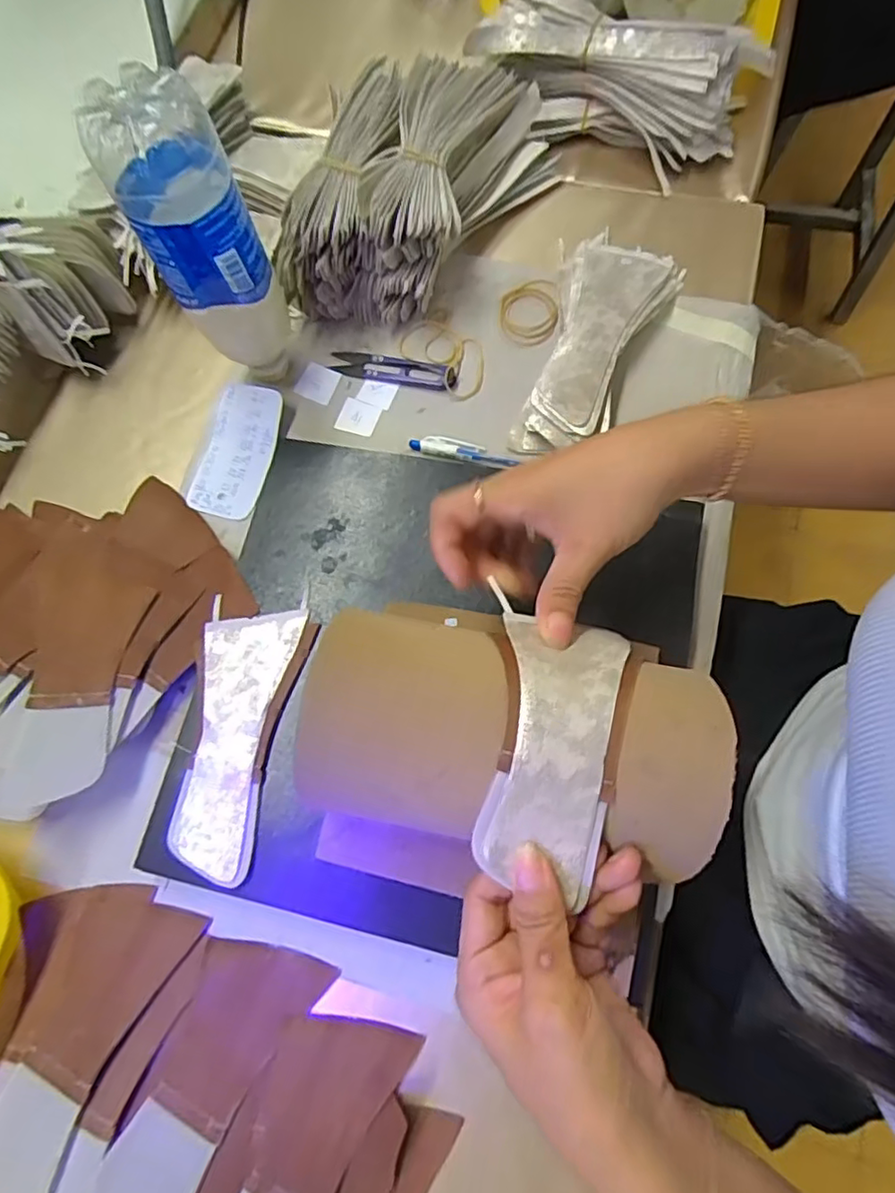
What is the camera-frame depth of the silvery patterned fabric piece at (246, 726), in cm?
38.5
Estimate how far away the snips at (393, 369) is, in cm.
48.0
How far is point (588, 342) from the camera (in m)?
0.44
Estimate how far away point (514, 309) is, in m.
0.49
